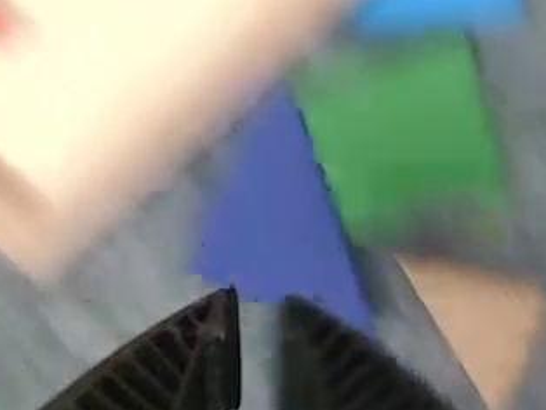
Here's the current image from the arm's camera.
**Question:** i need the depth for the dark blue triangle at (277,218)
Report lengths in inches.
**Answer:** Depth: 6.4 inches.

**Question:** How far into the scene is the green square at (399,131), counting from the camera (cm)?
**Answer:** Estimated at 15.8 centimetres.

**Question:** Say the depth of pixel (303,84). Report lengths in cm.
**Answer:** Roughly 15.6 centimetres from the viewpoint.

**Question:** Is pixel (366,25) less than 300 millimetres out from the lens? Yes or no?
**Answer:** Yes.

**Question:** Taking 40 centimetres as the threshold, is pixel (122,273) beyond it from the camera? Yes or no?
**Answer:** No.

